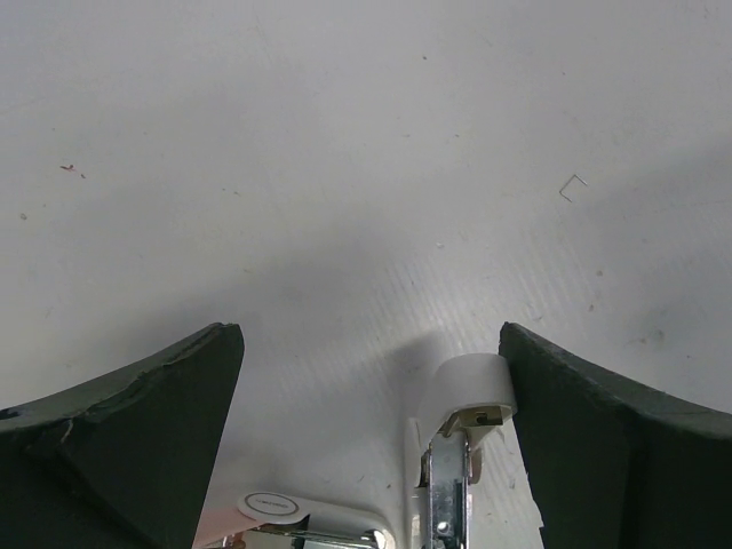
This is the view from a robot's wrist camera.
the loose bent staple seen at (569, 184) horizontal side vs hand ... Right.
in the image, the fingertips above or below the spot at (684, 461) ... Above.
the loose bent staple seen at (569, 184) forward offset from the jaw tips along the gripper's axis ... 9 centimeters.
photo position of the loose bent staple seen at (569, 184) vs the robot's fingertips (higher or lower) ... Higher.
